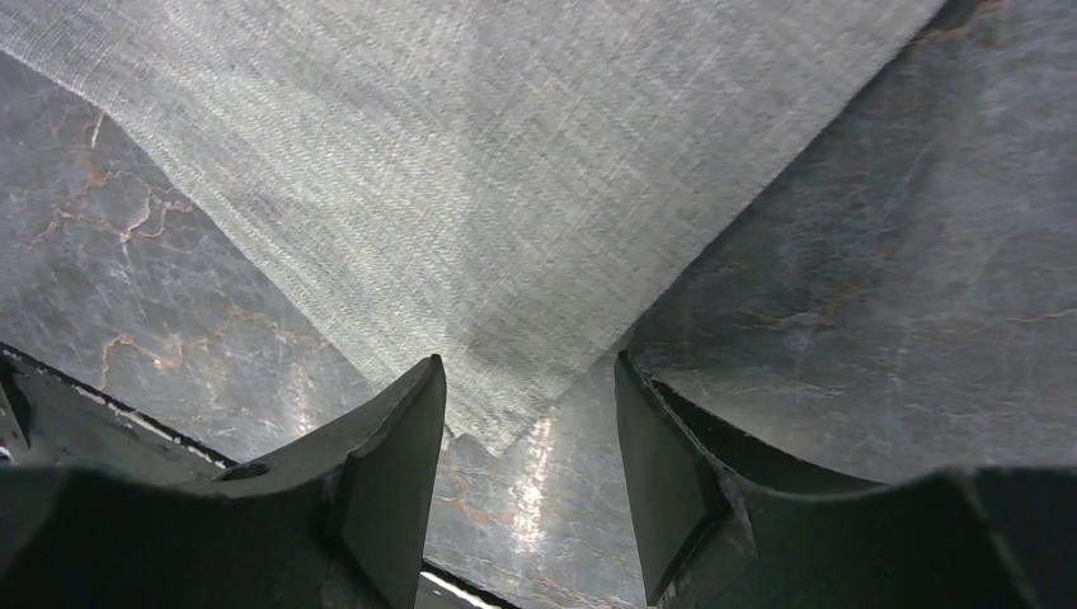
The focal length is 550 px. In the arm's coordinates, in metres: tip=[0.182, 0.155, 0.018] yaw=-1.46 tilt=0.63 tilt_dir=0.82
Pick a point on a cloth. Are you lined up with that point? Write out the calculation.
Cloth: pixel (473, 164)
Going straight down, the gripper lands at: (542, 355)
Error right in the image ~ -0.019 m
Error up in the image ~ 0.051 m
Image right, in the arm's axes = (cos(yaw), sin(yaw)) = (cos(-1.46), sin(-1.46)) = (0.111, -0.994)
Image up, in the arm's axes = (-sin(yaw), cos(yaw)) = (0.994, 0.111)
Move = error right * image right + error up * image up = -0.019 * (0.111, -0.994) + 0.051 * (0.994, 0.111) = (0.049, 0.025) m
New position = tip + move = (0.182, 0.155) + (0.049, 0.025) = (0.231, 0.180) m
Length of the move = sqrt(0.049**2 + 0.025**2) = 0.055 m
Lined up (within 0.02 m)? 0.055 >= 0.02, so no
